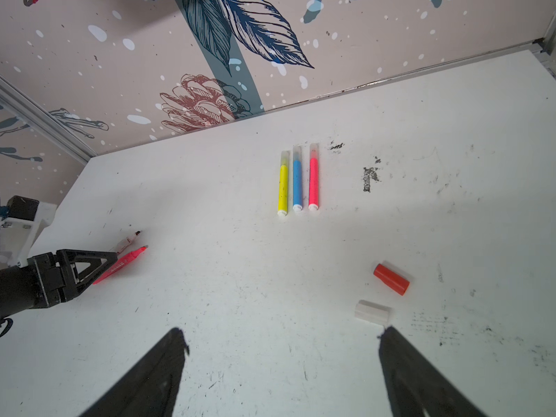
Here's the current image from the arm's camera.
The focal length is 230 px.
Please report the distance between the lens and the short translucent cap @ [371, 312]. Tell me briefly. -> The depth of the short translucent cap @ [371, 312] is 10.9 in.
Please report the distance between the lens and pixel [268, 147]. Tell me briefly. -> The depth of pixel [268, 147] is 19.3 in.
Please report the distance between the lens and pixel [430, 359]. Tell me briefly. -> The depth of pixel [430, 359] is 9.4 in.
